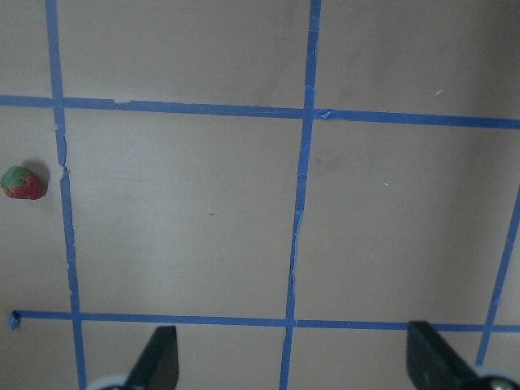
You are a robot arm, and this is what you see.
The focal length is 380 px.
[request] Relative to the TCP, is the strawberry off to the right? Reply YES or NO.
[reply] NO
[request] What is the remaining forward travel for the fingers to reach the strawberry?
[reply] 7.8in
[request] in gripper frame, up/down to the strawberry?
[reply] Up: 1.9in
